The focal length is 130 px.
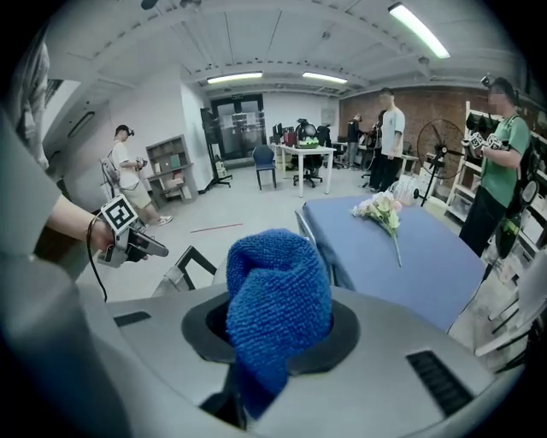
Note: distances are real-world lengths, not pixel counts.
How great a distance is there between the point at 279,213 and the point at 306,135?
1.174 meters

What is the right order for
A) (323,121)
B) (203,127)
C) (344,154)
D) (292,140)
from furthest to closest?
(323,121), (344,154), (203,127), (292,140)

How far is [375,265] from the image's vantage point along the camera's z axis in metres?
0.269

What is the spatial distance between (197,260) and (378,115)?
198.34 inches

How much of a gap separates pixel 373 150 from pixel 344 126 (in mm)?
3481

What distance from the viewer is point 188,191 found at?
232.6 centimetres

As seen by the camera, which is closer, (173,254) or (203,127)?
(173,254)

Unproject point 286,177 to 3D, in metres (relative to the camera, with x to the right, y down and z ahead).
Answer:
(0.316, -0.966, 3.133)

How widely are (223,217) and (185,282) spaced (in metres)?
1.500

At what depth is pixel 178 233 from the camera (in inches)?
60.74

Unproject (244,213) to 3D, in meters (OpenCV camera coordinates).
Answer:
(-0.434, -0.042, 1.842)

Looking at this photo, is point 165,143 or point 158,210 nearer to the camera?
point 165,143

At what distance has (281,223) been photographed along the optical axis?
1.561 metres

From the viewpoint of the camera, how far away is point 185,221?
5.953 feet

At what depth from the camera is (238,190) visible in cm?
265.6

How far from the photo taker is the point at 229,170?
4.516 meters

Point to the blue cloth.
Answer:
[279, 299]

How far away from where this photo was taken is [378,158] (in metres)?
1.767
